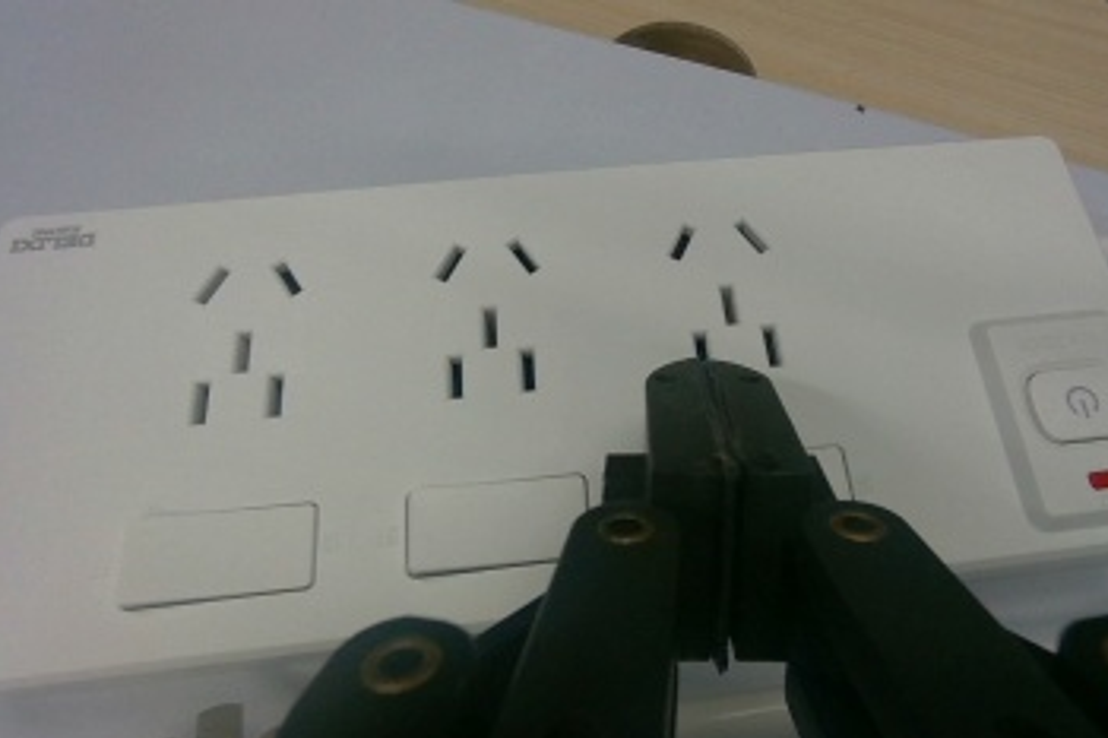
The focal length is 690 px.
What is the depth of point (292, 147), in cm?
17.1
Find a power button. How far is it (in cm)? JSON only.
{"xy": [1077, 397], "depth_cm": 12.0}
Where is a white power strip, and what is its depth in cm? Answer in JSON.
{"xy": [308, 384], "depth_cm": 12.0}
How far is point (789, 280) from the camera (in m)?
0.13
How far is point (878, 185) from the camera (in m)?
0.14
